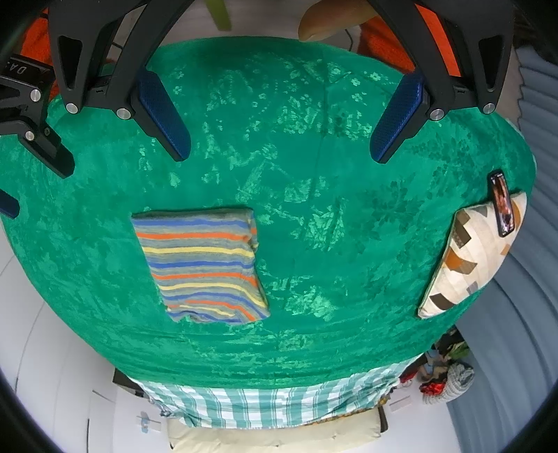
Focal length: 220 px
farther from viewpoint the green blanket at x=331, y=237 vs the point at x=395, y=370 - The point at x=395, y=370
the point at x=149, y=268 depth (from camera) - 33.2 cm
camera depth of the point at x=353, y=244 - 35.2 cm
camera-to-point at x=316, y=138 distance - 25.2 cm
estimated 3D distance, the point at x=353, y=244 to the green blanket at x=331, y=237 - 4.9 cm
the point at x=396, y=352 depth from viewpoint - 79.5 cm
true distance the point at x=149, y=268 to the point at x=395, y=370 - 153.0 cm
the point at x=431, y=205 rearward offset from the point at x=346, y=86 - 10.6 cm
